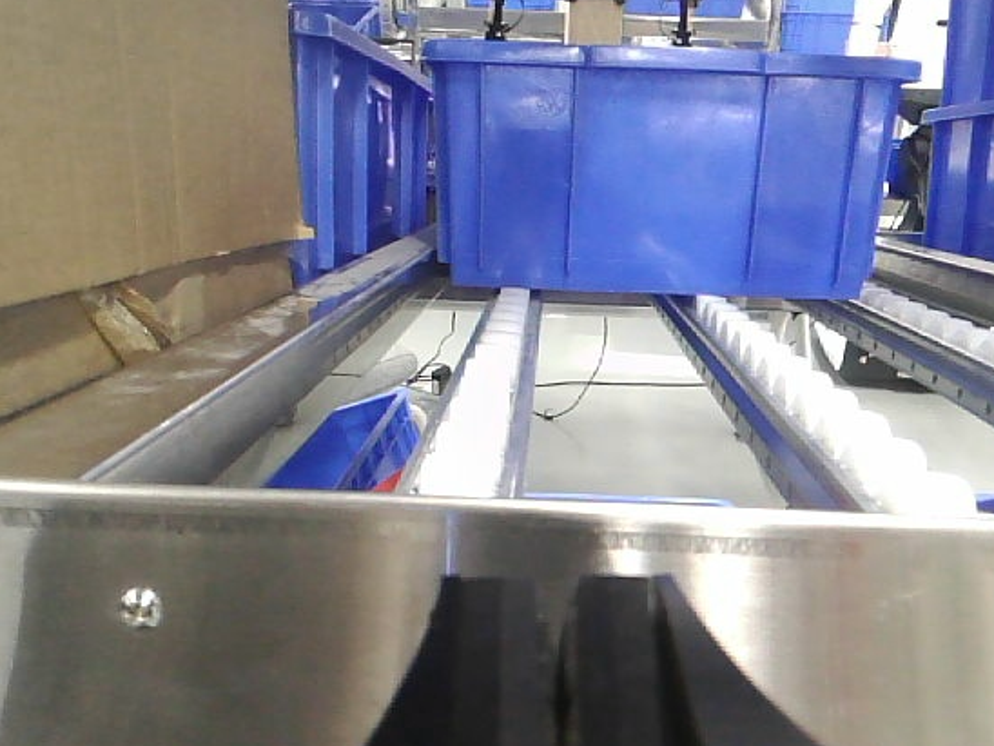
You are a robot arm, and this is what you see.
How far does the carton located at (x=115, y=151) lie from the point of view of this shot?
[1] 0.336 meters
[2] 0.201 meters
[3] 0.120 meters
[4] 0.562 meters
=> [1]
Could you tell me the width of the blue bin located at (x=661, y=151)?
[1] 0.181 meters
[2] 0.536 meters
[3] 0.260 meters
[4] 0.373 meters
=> [1]
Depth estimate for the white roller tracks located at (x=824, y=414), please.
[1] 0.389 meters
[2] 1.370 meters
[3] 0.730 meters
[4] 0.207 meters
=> [1]
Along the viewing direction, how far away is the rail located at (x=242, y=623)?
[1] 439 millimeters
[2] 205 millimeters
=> [2]
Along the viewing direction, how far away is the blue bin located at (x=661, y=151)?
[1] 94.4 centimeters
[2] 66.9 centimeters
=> [2]
